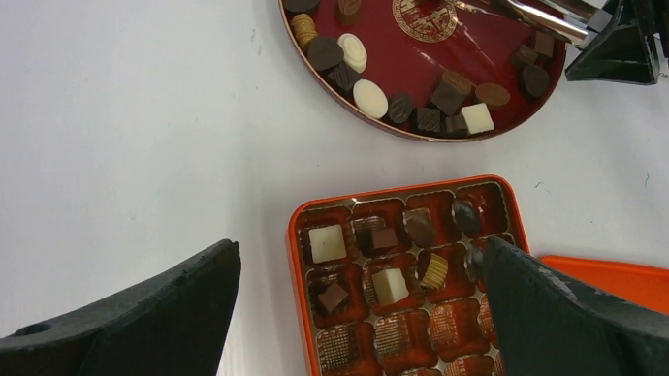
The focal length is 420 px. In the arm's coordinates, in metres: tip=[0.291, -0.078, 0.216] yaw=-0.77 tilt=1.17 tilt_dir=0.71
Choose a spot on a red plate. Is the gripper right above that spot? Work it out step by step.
Red plate: at (474, 42)
Spot straight below the gripper: (313, 281)
Gap right in the picture ≈ 0.163 m
Gap up in the picture ≈ 0.247 m
Picture right, in the arm's axes = (cos(yaw), sin(yaw)) = (cos(-0.77), sin(-0.77)) = (0.718, -0.696)
Picture up, in the arm's axes = (-sin(yaw), cos(yaw)) = (0.696, 0.718)
Move = gap right × picture right + gap up × picture up = 0.163 × (0.718, -0.696) + 0.247 × (0.696, 0.718) = (0.289, 0.064) m
Target = tip + move = (0.291, -0.078) + (0.289, 0.064) = (0.580, -0.014) m
Length of the move = √(0.289² + 0.064²) = 0.296 m
Lined up (within 0.02 m)? 0.296 ≥ 0.02, so no
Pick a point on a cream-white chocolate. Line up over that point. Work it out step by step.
Cream-white chocolate: at (348, 41)
Spot straight below the gripper: (313, 281)
Gap right in the picture ≈ 0.027 m
Gap up in the picture ≈ 0.219 m
Picture right, in the arm's axes = (cos(yaw), sin(yaw)) = (cos(-0.77), sin(-0.77)) = (0.718, -0.696)
Picture up, in the arm's axes = (-sin(yaw), cos(yaw)) = (0.696, 0.718)
Move = gap right × picture right + gap up × picture up = 0.027 × (0.718, -0.696) + 0.219 × (0.696, 0.718) = (0.172, 0.138) m
Target = tip + move = (0.291, -0.078) + (0.172, 0.138) = (0.463, 0.060) m
Length of the move = √(0.172² + 0.138²) = 0.221 m
Lined up before moving (within 0.02 m)? 0.221 ≥ 0.02, so no
